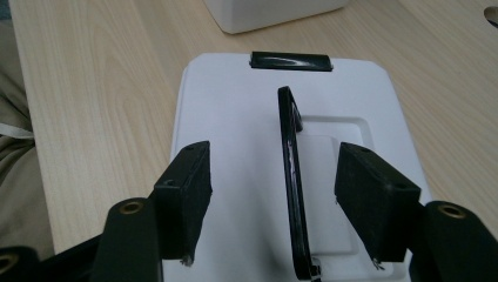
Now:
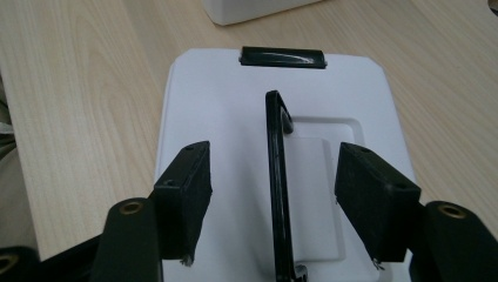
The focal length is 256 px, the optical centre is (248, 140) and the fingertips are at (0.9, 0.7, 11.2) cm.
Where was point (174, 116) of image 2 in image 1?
[187, 117]
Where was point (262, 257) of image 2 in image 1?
[276, 251]
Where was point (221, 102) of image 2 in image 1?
[232, 103]
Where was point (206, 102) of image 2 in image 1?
[218, 104]
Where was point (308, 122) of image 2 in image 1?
[317, 121]
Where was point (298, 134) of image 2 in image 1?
[308, 132]
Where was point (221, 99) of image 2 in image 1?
[232, 100]
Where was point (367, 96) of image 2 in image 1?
[373, 97]
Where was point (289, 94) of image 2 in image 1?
[298, 95]
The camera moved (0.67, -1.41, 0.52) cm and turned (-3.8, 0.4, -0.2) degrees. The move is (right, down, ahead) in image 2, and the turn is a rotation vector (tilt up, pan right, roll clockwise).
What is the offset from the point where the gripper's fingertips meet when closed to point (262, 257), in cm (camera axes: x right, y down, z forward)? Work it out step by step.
In image 1: (276, 251)
Lens distortion: small
Corrected for the turn = (276, 251) rotated by (3.8, -0.4, 0.2) degrees = (273, 231)
Disparity in y = 231 - 257 = -26 px
Pixels from centre = 231 - 140 = 91 px
Depth = (focal length * move down - pixels from centre * move ahead) / disparity = (256 * (-1.41) - 91 * 0.52) / (-26) = (-360.96 - 47.32) / (-26) = -408.28 / (-26) = 15.7 cm
Right of the camera = (x - centre x) * depth / focal length = (262 - 248) * 15.7 / 256 = 0.9 cm
Down from the camera = (y - centre y) * depth / focal length = (257 - 140) * 15.7 / 256 = 7.2 cm
From the fingertips = (right, down, depth) - fingertips = (0.9, 7.2, 15.7) - (0.9, 0.7, 11.2) = (0.0, 6.5, 4.5) cm
Would the fingertips close on that exact spot? no
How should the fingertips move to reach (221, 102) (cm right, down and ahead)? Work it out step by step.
In image 1: (232, 103)
Lens distortion: small
Corrected for the turn = (232, 103) rotated by (3.8, -0.4, 0.2) degrees = (230, 85)
Disparity in y = 85 - 102 = -17 px
Pixels from centre = 85 - 140 = -55 px
Depth = (focal length * move down - pixels from centre * move ahead) / disparity = (256 * (-1.41) - (-55) * 0.52) / (-17) = (-360.96 - (-28.6)) / (-17) = -332.36 / (-17) = 19.6 cm
Right of the camera = (x - centre x) * depth / focal length = (221 - 248) * 19.6 / 256 = -2.1 cm
Down from the camera = (y - centre y) * depth / focal length = (102 - 140) * 19.6 / 256 = -2.9 cm
From the fingertips = (right, down, depth) - fingertips = (-2.1, -2.9, 19.6) - (0.9, 0.7, 11.2) = (-3.0, -3.6, 8.4) cm
Would the fingertips close on that exact spot? no
